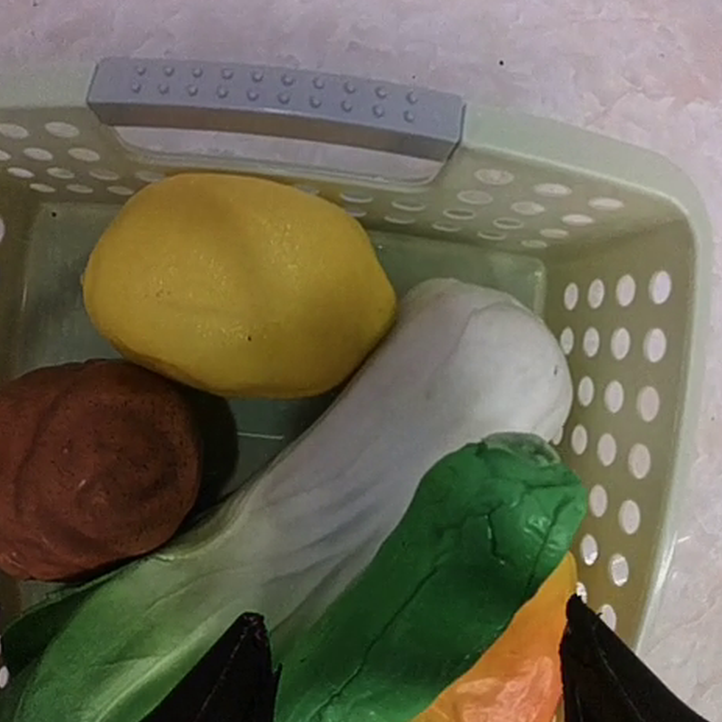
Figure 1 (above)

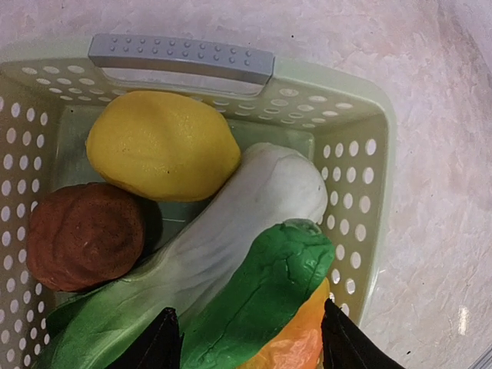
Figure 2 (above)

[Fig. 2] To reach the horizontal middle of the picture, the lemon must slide right.
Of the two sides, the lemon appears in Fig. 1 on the left.
